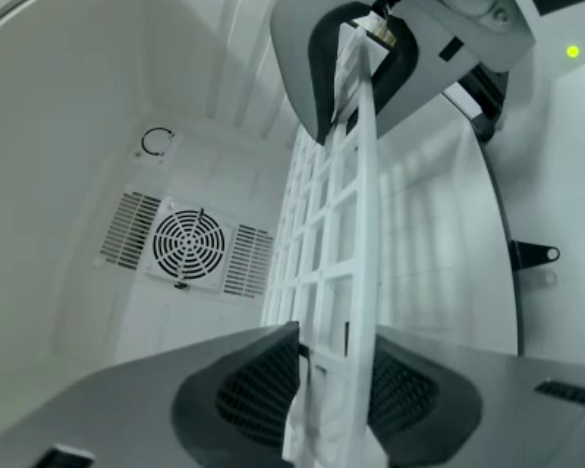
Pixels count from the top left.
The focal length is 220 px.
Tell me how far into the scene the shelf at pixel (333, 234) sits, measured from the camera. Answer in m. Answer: about 0.118 m
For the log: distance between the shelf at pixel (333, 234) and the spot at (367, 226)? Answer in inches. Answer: about 1.0 in
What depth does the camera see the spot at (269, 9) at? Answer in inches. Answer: about 5.7 in
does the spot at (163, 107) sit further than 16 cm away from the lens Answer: yes
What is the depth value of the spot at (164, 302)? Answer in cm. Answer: about 23.2 cm
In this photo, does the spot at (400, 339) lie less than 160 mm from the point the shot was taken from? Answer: yes
